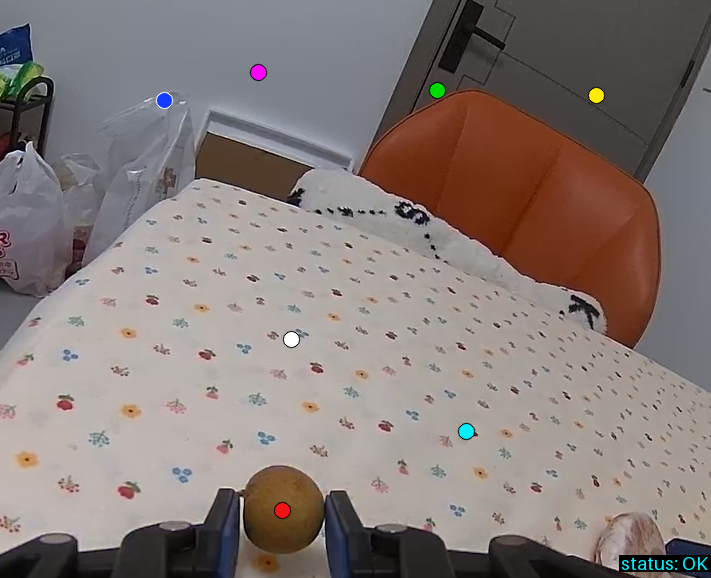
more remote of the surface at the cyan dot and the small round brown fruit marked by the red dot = The surface at the cyan dot
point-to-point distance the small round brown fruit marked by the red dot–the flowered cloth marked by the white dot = 151 millimeters
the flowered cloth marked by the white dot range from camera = 285 millimeters
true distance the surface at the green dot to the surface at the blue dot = 783 millimeters
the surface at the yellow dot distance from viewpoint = 1572 millimeters
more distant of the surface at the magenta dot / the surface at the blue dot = The surface at the magenta dot
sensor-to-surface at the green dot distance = 1569 millimeters
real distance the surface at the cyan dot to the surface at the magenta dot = 1487 millimeters
